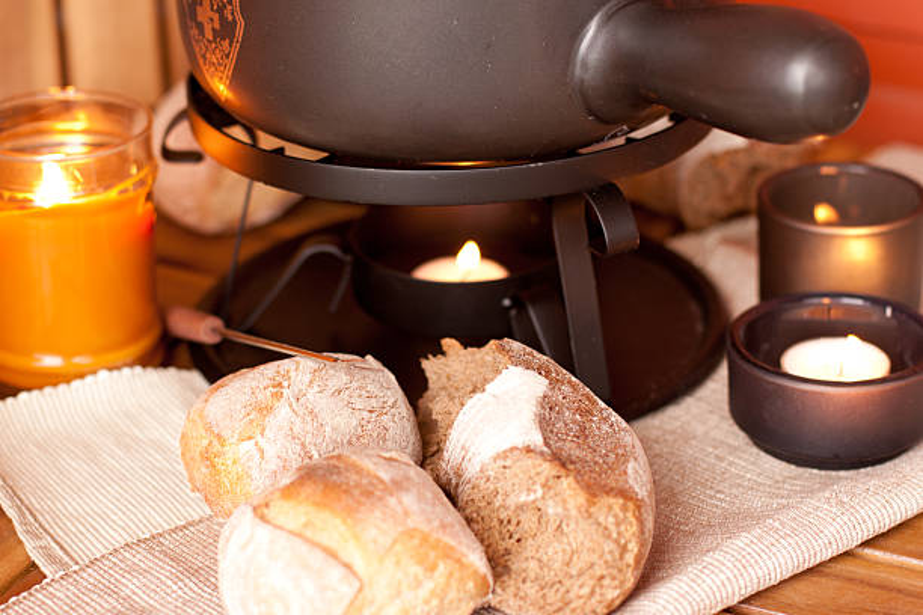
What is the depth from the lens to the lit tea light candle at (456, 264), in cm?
80.7
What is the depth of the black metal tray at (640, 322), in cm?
82.5
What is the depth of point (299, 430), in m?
0.686
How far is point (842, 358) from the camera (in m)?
0.728
